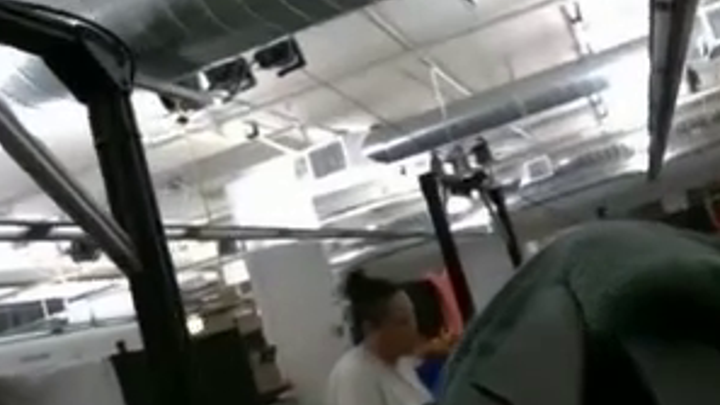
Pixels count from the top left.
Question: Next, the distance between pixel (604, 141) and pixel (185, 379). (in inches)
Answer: 157.5 inches

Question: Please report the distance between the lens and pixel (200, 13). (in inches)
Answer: 101.7 inches

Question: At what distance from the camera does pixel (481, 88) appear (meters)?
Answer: 4.279 meters

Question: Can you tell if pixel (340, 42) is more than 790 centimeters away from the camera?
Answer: No

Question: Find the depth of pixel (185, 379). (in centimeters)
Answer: 73.7 centimeters

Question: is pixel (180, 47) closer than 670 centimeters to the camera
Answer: Yes

